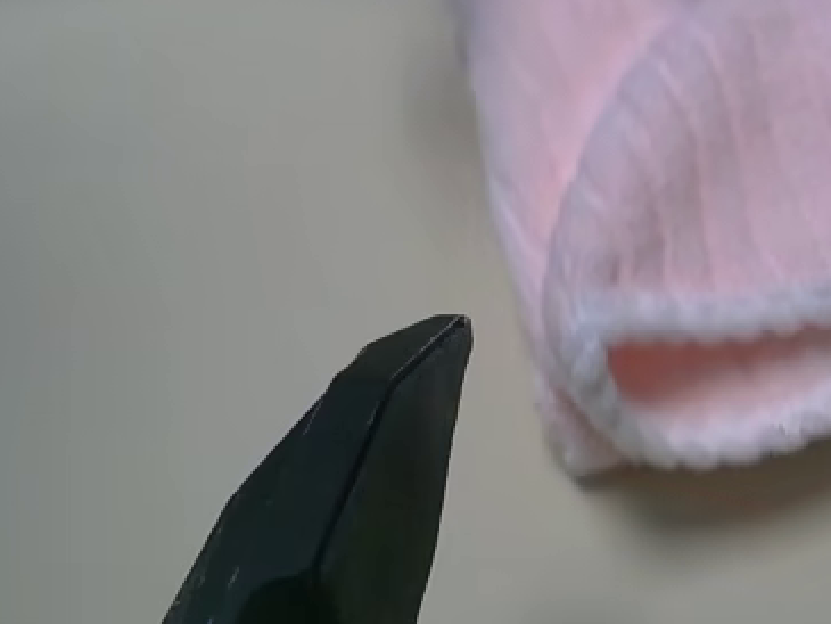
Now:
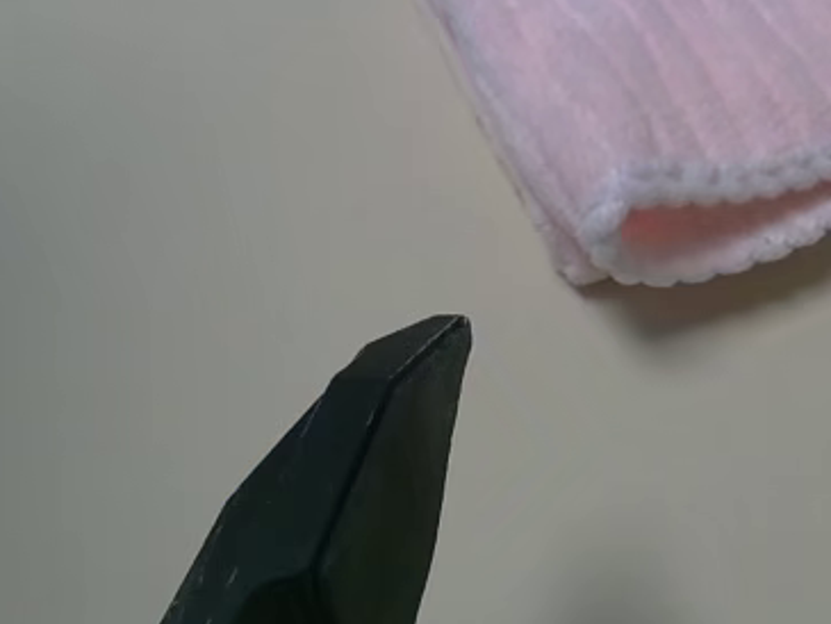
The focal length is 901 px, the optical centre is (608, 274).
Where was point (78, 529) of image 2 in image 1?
out of view
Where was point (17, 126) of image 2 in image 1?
[53, 185]
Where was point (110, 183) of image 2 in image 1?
[130, 269]
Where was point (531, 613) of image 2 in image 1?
out of view
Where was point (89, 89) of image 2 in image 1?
[134, 158]
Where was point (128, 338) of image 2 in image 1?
[107, 455]
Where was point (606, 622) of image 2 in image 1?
out of view
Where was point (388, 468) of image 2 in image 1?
on the gripper
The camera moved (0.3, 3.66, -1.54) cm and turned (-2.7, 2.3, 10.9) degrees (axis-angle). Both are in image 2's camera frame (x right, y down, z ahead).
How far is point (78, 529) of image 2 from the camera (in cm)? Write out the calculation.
Match in image 1: out of view, so can't triangulate
Estimated depth ~ 18.0 cm
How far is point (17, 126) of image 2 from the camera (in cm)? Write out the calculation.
Match in image 1: (53, 185)
Lens distortion: small
With the camera's turn undone = (53, 185) rotated by (2.7, -2.3, -10.9) degrees = (-11, 253)
Shift in y = 253 - 126 = 127 px
Pixels from centre = 253 - 274 = -21 px
Depth = (focal length * move down - pixels from centre * move ahead) / shift = (901 * 3.66 - (-21) * (-1.54)) / 127 = (3297.66 - 32.34) / 127 = 3265.32 / 127 = 25.7 cm
